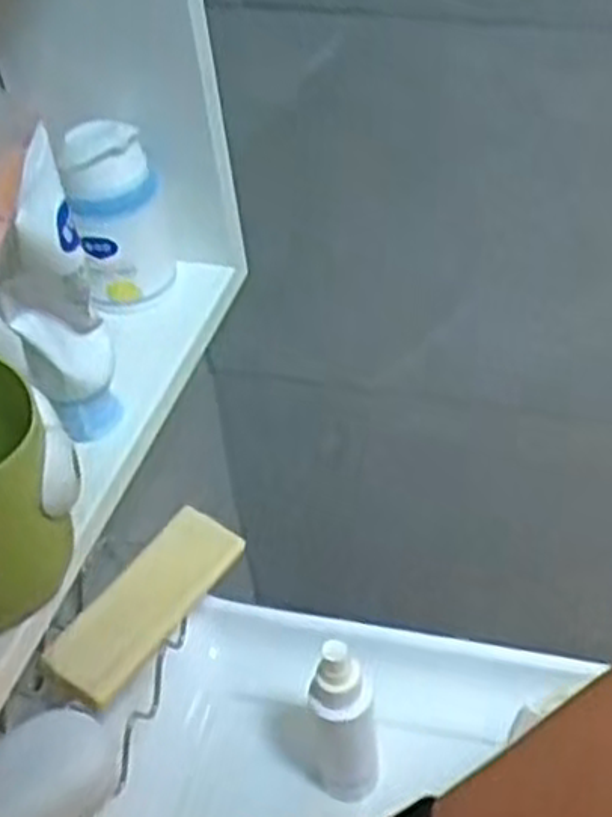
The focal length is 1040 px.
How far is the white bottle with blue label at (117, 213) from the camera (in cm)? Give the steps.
Edge pixels: (94, 120), (142, 303)
Physical size ≈ 9.0 cm
Size in pixels = √((142 - 94)² + (303 - 120)²) = 189 px
Depth = focal length · physical size / size in pixels = 1040 · 9.0 / 189 = 49.5 cm
